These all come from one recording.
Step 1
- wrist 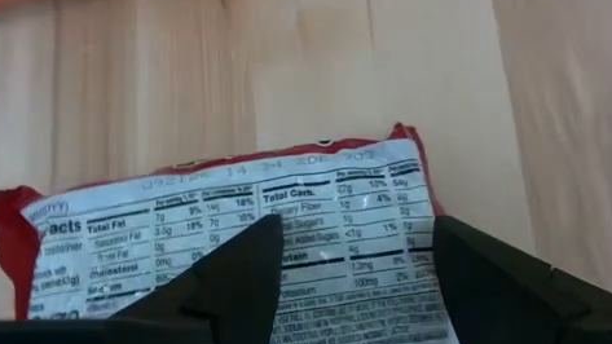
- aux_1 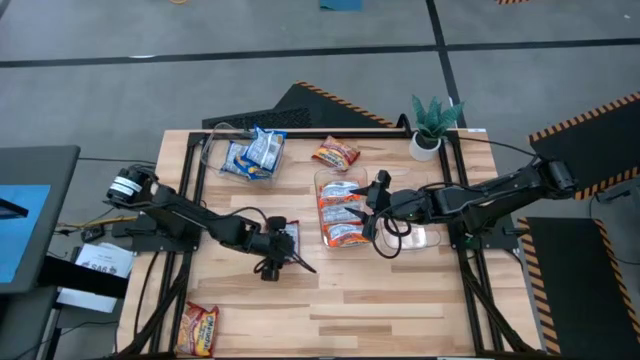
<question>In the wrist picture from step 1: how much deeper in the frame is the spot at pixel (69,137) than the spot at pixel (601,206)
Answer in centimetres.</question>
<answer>2.5 cm</answer>
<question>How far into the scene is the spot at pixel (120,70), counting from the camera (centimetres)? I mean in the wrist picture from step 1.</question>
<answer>15.1 cm</answer>
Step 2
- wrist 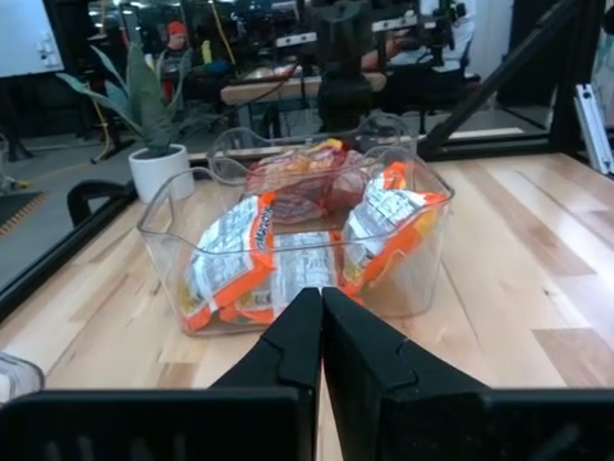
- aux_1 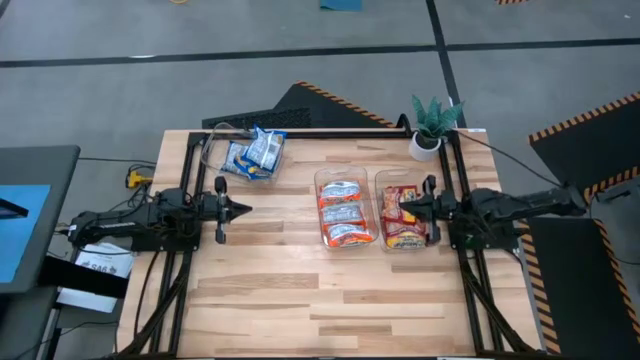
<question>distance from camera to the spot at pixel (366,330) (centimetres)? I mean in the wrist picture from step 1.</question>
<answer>11.4 cm</answer>
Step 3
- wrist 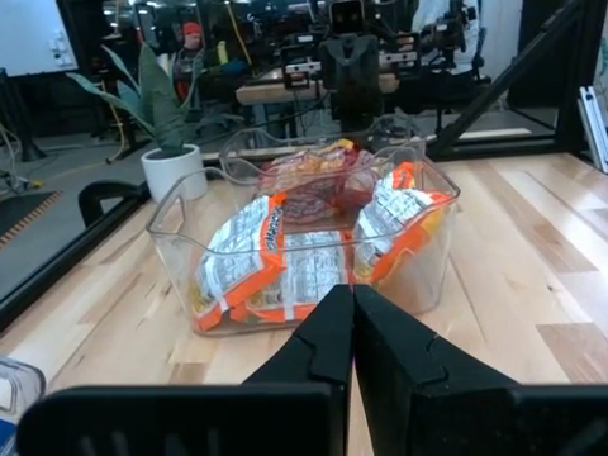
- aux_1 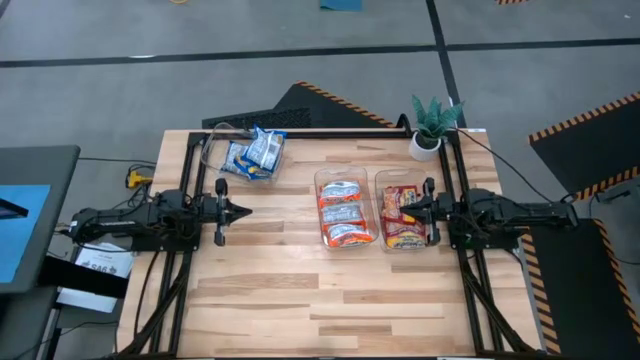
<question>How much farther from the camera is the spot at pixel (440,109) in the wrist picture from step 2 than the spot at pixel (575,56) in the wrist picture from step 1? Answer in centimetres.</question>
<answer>242.5 cm</answer>
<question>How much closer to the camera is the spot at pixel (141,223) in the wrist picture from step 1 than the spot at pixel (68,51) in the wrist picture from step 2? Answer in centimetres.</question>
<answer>449.2 cm</answer>
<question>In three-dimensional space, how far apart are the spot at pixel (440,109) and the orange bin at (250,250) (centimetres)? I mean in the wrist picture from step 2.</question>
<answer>247.3 cm</answer>
